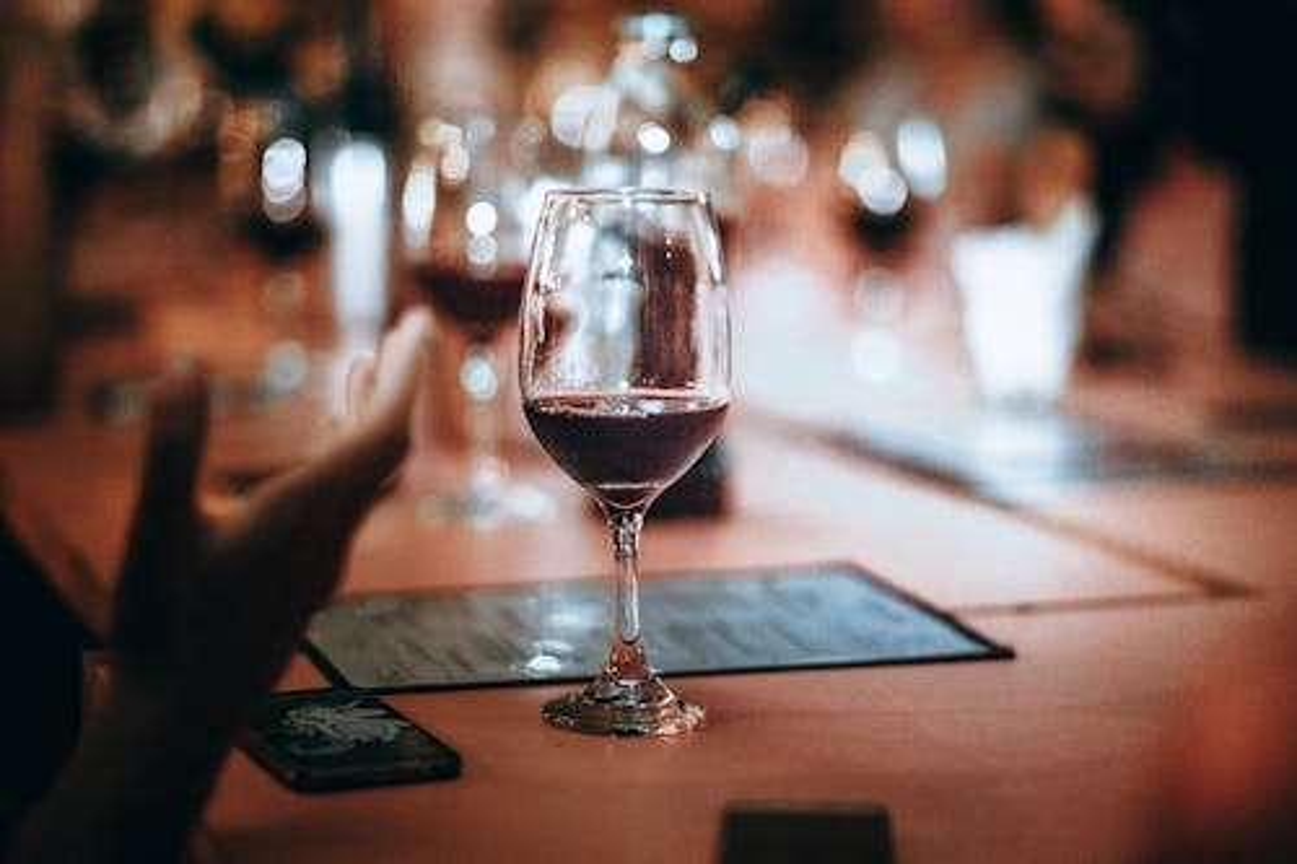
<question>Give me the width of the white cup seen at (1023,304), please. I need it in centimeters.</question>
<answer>8.2</answer>
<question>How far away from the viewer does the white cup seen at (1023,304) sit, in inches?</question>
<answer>79.0</answer>
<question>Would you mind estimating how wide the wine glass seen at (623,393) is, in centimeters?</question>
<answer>7.1</answer>
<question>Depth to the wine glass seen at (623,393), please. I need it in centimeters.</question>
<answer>106.7</answer>
